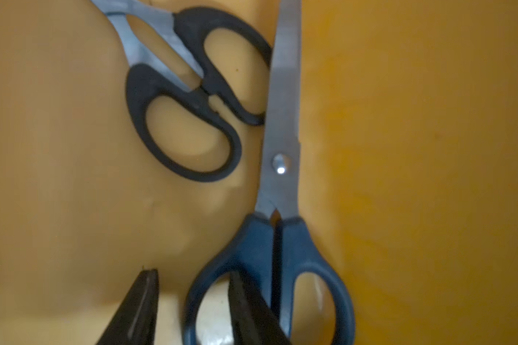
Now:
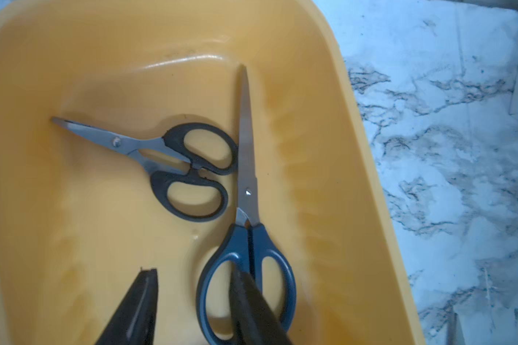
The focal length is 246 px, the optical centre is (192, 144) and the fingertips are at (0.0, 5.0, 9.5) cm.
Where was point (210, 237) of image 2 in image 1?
[204, 215]
